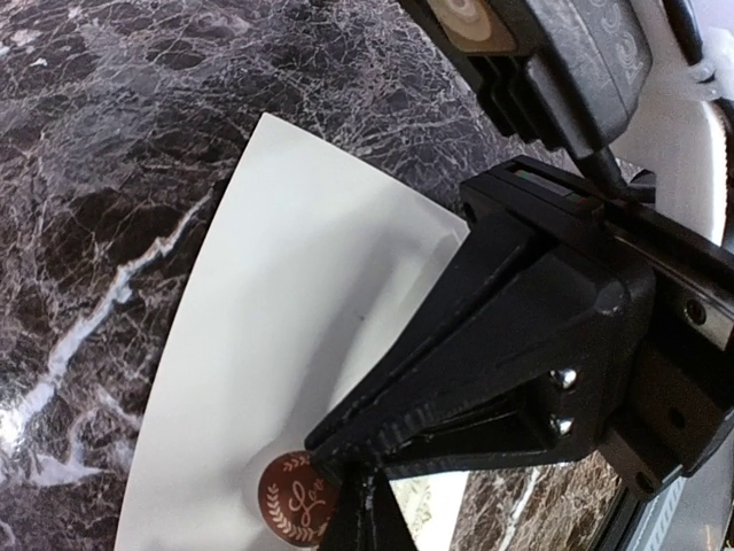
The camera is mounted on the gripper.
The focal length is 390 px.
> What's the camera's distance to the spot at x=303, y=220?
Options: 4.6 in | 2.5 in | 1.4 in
4.6 in
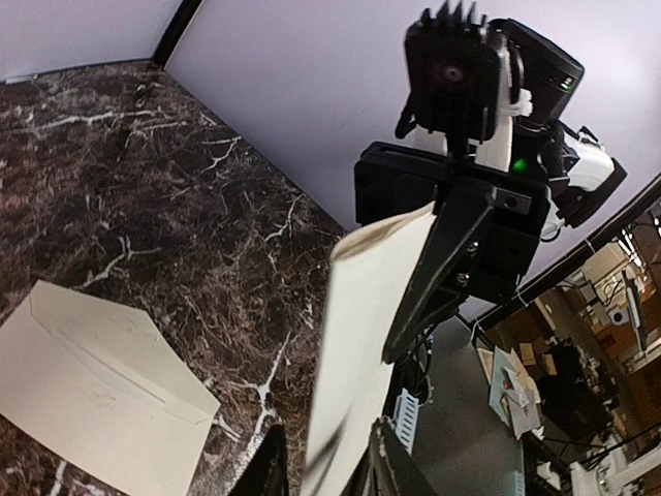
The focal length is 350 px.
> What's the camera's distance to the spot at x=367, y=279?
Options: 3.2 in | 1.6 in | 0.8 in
3.2 in
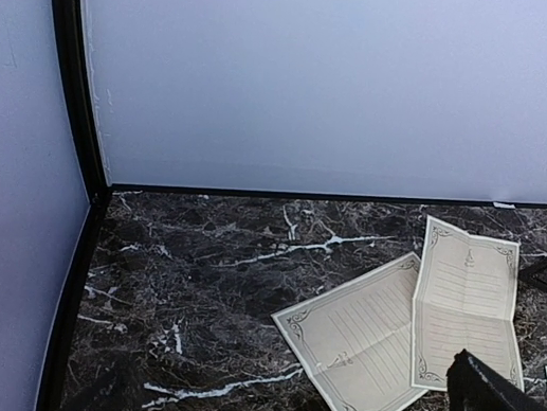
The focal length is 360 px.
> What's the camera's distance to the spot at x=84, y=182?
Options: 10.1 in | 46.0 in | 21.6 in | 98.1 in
21.6 in
